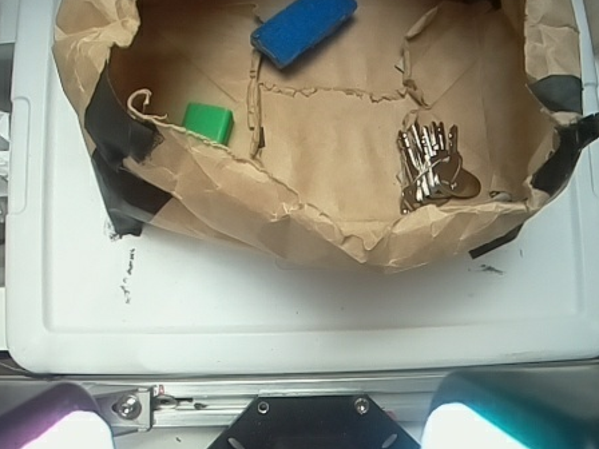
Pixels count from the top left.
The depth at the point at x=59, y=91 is 29.4cm.
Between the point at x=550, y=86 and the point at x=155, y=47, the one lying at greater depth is the point at x=155, y=47.
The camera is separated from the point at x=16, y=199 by 27.9cm.
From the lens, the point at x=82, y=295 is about 27.5cm away.
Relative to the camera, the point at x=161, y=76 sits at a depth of 29.6cm.
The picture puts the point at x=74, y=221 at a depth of 28.2cm.
